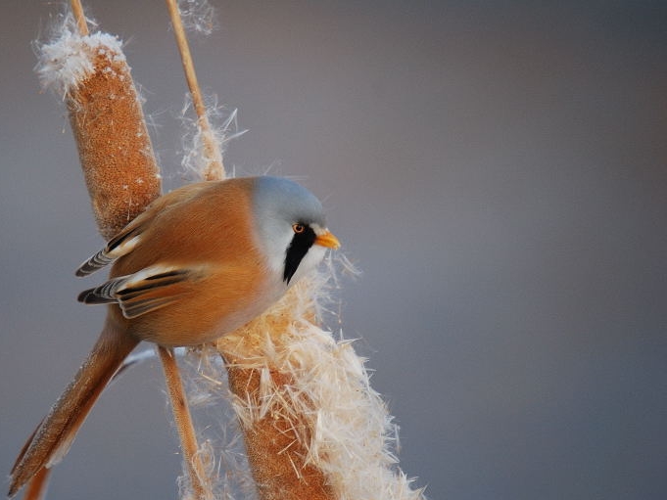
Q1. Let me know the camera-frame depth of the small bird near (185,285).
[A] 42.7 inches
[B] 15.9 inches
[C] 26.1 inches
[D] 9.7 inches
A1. B

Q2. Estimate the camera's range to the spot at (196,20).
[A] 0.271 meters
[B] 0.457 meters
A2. B

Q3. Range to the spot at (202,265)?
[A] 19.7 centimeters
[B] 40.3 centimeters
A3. B

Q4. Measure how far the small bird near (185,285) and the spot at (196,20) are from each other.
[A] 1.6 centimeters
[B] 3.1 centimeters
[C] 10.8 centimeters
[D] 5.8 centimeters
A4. C

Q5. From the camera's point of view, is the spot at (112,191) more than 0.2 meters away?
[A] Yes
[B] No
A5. A

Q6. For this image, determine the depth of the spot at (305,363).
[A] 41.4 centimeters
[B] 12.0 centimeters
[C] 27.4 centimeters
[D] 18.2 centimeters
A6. A

